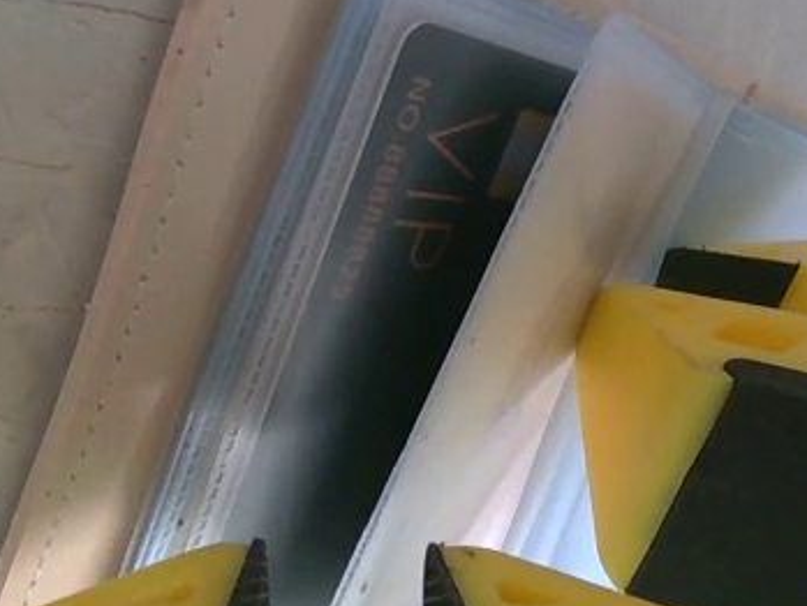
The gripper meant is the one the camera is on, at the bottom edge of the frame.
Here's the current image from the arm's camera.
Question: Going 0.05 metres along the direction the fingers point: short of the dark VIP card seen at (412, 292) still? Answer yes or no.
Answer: no

